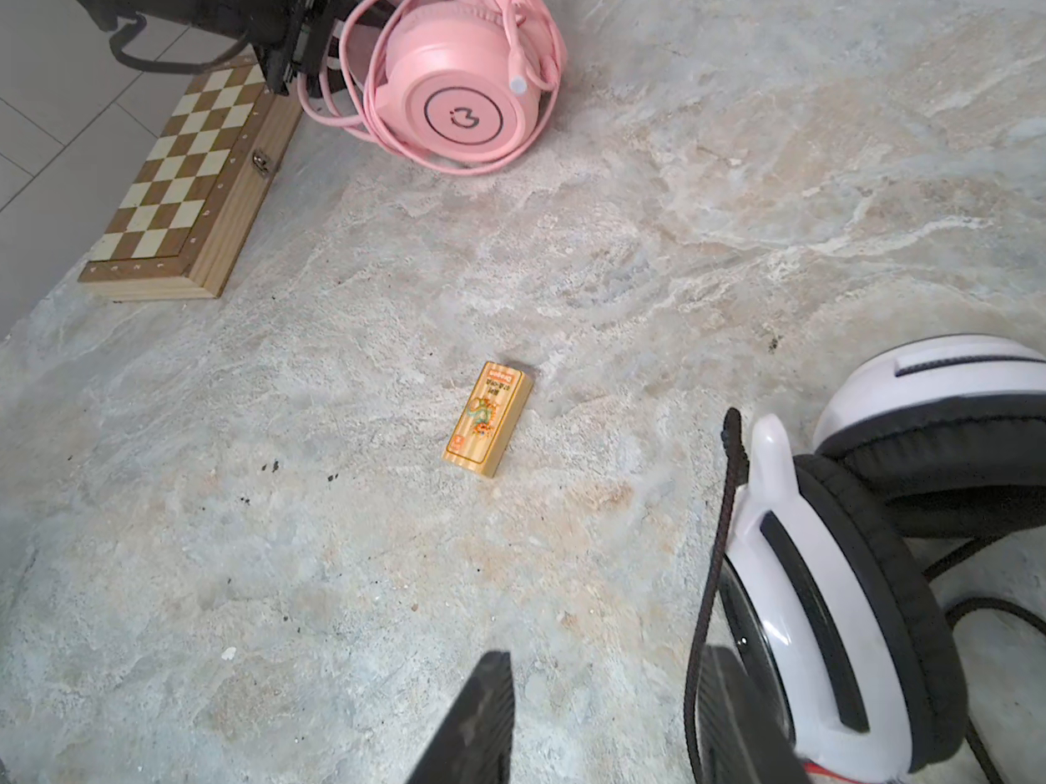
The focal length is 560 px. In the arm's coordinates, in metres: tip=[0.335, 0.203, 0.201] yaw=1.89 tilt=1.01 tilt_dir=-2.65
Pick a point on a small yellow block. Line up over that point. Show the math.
Small yellow block: pixel (477, 442)
Where the gripper would land: (702, 698)
Offset right in the image: about -0.114 m
Offset up in the image: about 0.119 m
Image right, in the arm's axes = (cos(yaw), sin(yaw)) = (cos(1.89), sin(1.89)) = (-0.314, 0.949)
Image up, in the arm's axes = (-sin(yaw), cos(yaw)) = (-0.949, -0.314)
Move = offset right * image right + offset up * image up = -0.114 * (-0.314, 0.949) + 0.119 * (-0.949, -0.314) = (-0.077, -0.146) m
New position = tip + move = (0.335, 0.203) + (-0.077, -0.146) = (0.258, 0.057) m
Distance to move = sqrt((-0.077)^2 + (-0.146)^2) = 0.165 m
Lined up already (within 0.02 m)? 0.165 >= 0.02, so no
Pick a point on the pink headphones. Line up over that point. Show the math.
Pink headphones: pixel (461, 63)
Where the gripper would land: (702, 698)
Offset right in the image: about -0.115 m
Offset up in the image: about 0.334 m
Image right, in the arm's axes = (cos(yaw), sin(yaw)) = (cos(1.89), sin(1.89)) = (-0.314, 0.949)
Image up, in the arm's axes = (-sin(yaw), cos(yaw)) = (-0.949, -0.314)
Move = offset right * image right + offset up * image up = -0.115 * (-0.314, 0.949) + 0.334 * (-0.949, -0.314) = (-0.281, -0.214) m
New position = tip + move = (0.335, 0.203) + (-0.281, -0.214) = (0.054, -0.011) m
Distance to move = sqrt((-0.281)^2 + (-0.214)^2) = 0.353 m
Lined up already (within 0.02 m)? 0.353 >= 0.02, so no
